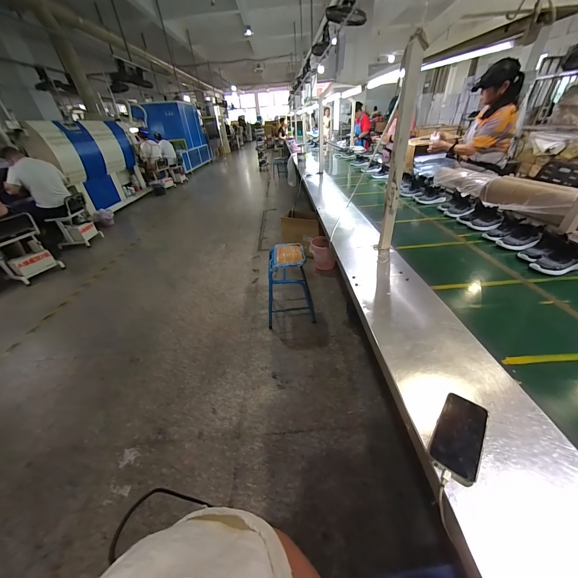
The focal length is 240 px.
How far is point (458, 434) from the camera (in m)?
0.47
